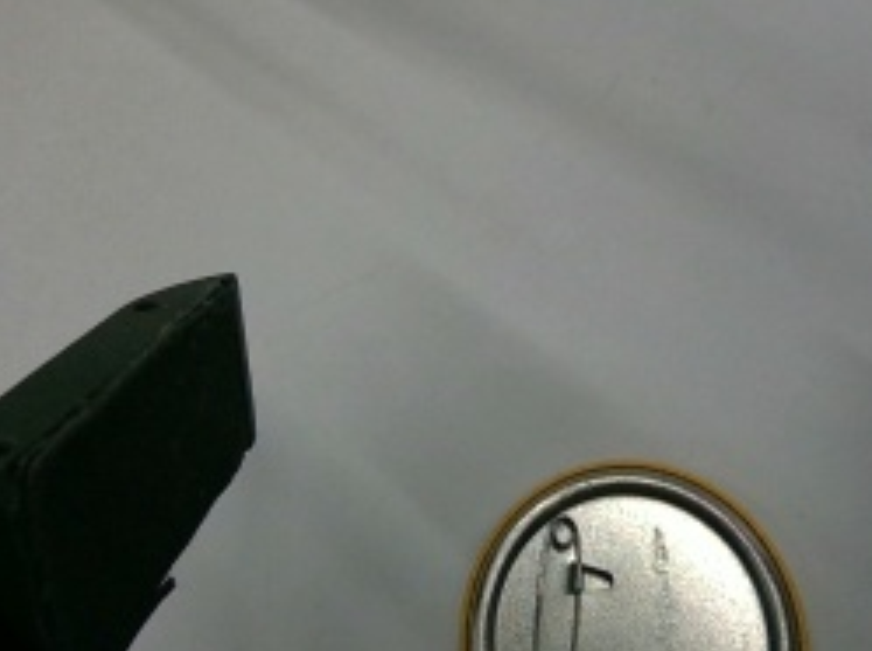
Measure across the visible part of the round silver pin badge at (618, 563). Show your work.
True span ≈ 4.0 cm
Edge pixels: (481, 563), (779, 563)
Apparent span = 779 - 481 = 298 px
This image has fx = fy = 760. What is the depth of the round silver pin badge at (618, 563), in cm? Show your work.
Depth = focal length · true span / apparent span = 760 · 4.0 / 298 = 10.2 cm
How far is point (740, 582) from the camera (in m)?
0.10
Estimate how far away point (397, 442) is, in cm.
11.5
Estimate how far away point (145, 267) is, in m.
0.14
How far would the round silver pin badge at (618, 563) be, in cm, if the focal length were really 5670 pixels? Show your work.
Depth = focal length · true span / apparent span = 5670 · 4.0 / 298 = 76.1 cm
